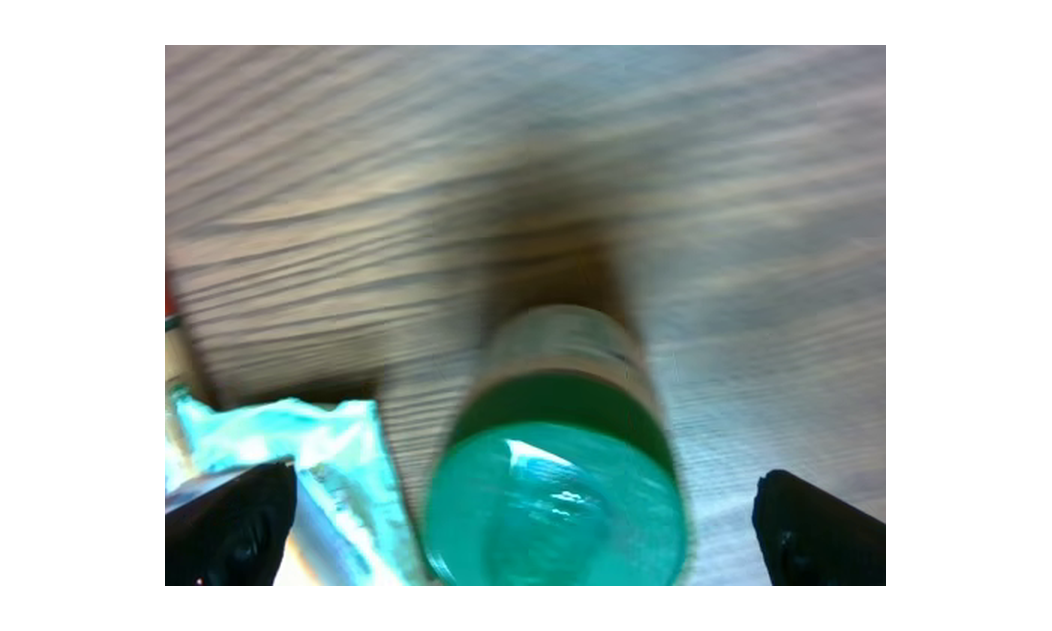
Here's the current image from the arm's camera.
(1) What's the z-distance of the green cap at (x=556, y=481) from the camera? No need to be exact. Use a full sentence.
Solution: From where the picture was taken, the green cap at (x=556, y=481) is about 10 centimeters away.
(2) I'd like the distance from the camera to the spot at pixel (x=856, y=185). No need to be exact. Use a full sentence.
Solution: Measured from the camera, the spot at pixel (x=856, y=185) is 16 centimeters away.
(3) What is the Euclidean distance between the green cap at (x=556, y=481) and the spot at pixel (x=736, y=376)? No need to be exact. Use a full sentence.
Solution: The green cap at (x=556, y=481) and the spot at pixel (x=736, y=376) sit about 11 centimeters from each other.
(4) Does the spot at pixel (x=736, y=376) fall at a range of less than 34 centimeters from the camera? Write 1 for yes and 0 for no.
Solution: 1
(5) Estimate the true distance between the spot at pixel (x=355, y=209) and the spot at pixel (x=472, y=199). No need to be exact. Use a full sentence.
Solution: The actual distance between the spot at pixel (x=355, y=209) and the spot at pixel (x=472, y=199) is close to 4 centimeters.
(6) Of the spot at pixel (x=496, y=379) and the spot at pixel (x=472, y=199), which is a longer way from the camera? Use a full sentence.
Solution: Of the spot at pixel (x=496, y=379) and the spot at pixel (x=472, y=199), the more distant from the viewpoint is the spot at pixel (x=472, y=199).
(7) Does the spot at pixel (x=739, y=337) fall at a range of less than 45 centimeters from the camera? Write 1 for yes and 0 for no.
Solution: 1
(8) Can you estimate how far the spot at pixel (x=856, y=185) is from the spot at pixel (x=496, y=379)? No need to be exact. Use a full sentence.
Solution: The 3D distance between the spot at pixel (x=496, y=379) and the spot at pixel (x=856, y=185) comes to 13 centimeters.
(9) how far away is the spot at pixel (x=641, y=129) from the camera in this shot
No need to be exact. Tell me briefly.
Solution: The depth of the spot at pixel (x=641, y=129) is 16 centimeters.
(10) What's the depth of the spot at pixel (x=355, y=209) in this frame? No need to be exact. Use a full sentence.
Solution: Relative to the camera, the spot at pixel (x=355, y=209) sits at a depth of 18 centimeters.
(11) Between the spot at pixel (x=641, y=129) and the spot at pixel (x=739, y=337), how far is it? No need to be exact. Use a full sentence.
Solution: Measured in 3D, the distance from the spot at pixel (x=739, y=337) to the spot at pixel (x=641, y=129) is 8 centimeters.
